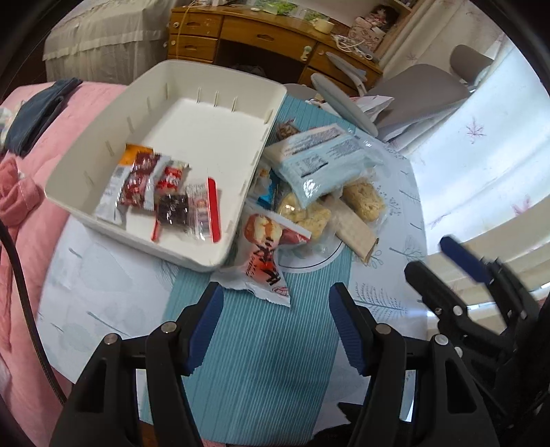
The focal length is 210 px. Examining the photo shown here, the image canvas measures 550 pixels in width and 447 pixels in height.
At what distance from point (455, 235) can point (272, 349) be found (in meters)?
0.417

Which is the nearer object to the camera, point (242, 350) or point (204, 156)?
point (242, 350)

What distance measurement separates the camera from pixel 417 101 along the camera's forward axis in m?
0.443

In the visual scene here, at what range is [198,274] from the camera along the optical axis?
24.1 cm

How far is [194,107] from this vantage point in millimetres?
335

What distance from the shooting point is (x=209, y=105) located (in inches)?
13.62

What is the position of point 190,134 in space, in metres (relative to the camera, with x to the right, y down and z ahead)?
(-0.141, -0.167, 0.310)

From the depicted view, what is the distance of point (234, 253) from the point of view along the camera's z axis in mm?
220

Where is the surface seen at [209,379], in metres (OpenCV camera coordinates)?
(-0.075, 0.172, 0.198)

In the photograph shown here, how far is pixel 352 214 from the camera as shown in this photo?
329mm

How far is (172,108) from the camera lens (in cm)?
32.1

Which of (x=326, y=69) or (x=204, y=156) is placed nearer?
(x=204, y=156)

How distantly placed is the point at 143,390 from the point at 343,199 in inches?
16.41

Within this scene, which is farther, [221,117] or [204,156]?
[221,117]

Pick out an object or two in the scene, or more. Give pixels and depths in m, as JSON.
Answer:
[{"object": "rectangular white plastic bin", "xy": [213, 113], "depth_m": 0.341}, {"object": "ribbed teal mat", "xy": [261, 371], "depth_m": 0.219}, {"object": "counter", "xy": [113, 302], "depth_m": 0.193}]

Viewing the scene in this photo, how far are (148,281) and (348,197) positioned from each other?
12.82 inches

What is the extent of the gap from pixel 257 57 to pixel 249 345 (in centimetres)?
166.1

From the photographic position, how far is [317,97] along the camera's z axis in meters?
0.787
